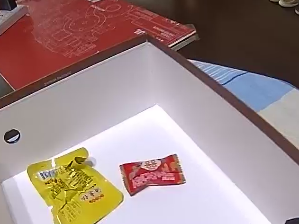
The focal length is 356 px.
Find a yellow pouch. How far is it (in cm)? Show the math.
Position in the image: (74, 191)
Edges: (47, 206), (97, 170)
Apparent size = √((97 - 47)² + (206 - 170)²) = 62 px
Actual size ≈ 7.1 cm
Distance from the camera = focal length · actual size / apparent size = 356 · 7.1 / 62 = 40.8 cm
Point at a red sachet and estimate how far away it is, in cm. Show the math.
Position in the image: (151, 175)
Edges: (123, 180), (181, 167)
Apparent size = √((181 - 123)² + (180 - 167)²) = 59 px
Actual size ≈ 6.9 cm
Distance from the camera = focal length · actual size / apparent size = 356 · 6.9 / 59 = 41.6 cm
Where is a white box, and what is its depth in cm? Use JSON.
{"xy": [204, 118], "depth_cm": 36.9}
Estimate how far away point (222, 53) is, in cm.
172.5
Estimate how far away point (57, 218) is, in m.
0.393
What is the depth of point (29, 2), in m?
1.067
